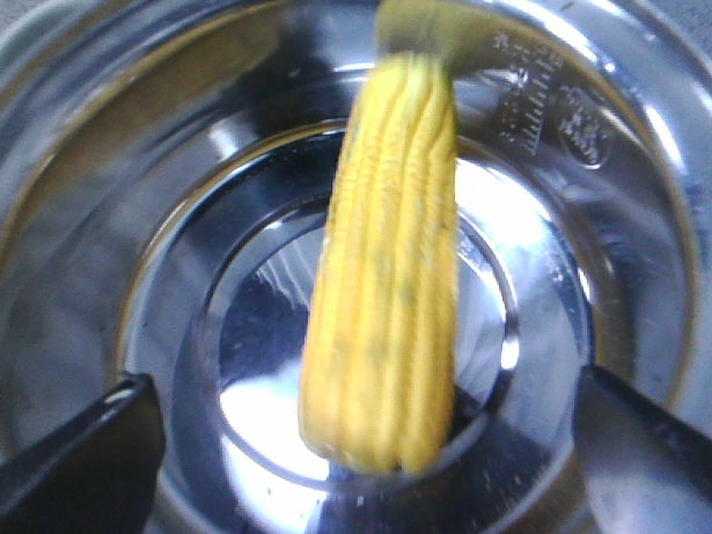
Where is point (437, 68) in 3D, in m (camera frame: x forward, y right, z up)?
(0.188, 0.027, 0.066)

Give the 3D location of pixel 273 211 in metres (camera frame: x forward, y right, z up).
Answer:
(0.239, -0.035, 0.023)

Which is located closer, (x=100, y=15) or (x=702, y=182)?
(x=702, y=182)

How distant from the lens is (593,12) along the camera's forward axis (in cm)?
16.4

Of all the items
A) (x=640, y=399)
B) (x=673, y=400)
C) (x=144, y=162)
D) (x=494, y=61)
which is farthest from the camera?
(x=144, y=162)

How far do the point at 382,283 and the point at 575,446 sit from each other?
6.8 cm

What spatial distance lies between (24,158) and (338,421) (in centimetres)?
13.1

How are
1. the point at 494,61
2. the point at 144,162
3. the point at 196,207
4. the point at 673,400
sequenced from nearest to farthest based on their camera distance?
the point at 673,400, the point at 494,61, the point at 144,162, the point at 196,207

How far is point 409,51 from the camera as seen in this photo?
196 mm

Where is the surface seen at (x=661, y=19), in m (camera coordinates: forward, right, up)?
(0.158, 0.086, 0.070)

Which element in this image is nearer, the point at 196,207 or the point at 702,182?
the point at 702,182

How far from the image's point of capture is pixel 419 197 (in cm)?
16.2

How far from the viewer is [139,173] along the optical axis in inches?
8.40

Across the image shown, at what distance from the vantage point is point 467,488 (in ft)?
0.616

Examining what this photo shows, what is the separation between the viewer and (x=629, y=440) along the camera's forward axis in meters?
0.086

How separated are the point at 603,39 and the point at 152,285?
0.181m

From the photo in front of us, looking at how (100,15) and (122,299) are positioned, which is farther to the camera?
(122,299)

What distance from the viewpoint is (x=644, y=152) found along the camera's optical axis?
16.1cm

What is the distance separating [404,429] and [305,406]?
2.5 cm

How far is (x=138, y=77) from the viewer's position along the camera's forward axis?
0.635ft

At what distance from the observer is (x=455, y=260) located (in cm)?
16.6

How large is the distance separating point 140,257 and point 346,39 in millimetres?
115

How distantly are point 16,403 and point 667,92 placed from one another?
0.679ft
